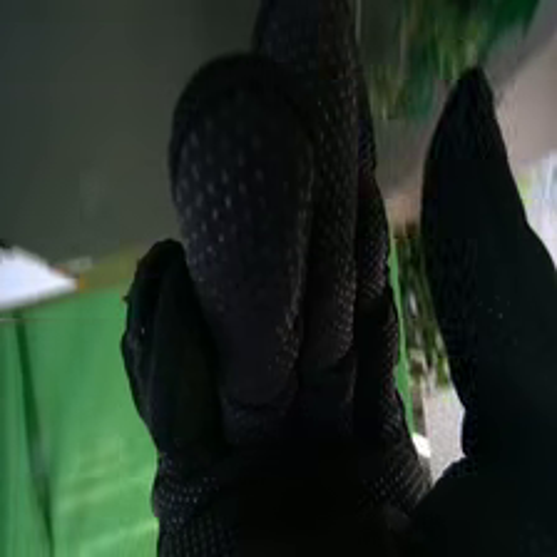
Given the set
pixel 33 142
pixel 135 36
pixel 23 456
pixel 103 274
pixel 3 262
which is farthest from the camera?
pixel 23 456

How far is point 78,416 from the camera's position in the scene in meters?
1.157

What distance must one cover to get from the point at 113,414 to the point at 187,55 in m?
1.297

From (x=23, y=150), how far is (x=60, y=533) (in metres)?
1.338

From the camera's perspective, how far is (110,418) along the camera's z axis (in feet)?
3.879

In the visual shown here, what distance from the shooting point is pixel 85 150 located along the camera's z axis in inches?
7.04

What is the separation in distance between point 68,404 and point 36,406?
11.3 centimetres

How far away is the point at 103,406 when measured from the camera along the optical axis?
3.870ft

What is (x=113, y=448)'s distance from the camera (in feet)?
3.858

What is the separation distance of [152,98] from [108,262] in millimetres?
225

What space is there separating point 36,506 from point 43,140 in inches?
53.56

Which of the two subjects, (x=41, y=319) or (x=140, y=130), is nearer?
(x=140, y=130)

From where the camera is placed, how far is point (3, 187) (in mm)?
184

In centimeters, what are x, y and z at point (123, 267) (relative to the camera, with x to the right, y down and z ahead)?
(-20.7, -0.7, 36.5)

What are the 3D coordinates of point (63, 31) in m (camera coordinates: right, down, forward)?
(-0.094, -0.060, 0.120)

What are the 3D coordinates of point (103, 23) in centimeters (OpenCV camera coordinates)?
(-7.8, -6.2, 12.2)

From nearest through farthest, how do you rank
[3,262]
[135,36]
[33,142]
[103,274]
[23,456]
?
[135,36], [33,142], [3,262], [103,274], [23,456]

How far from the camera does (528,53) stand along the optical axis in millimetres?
214

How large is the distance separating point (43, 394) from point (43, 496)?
22.3 cm

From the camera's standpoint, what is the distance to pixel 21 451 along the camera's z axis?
1.102 meters

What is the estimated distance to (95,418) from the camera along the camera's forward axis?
1.170 m

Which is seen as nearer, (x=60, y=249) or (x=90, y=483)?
(x=60, y=249)

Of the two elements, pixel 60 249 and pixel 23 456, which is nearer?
pixel 60 249
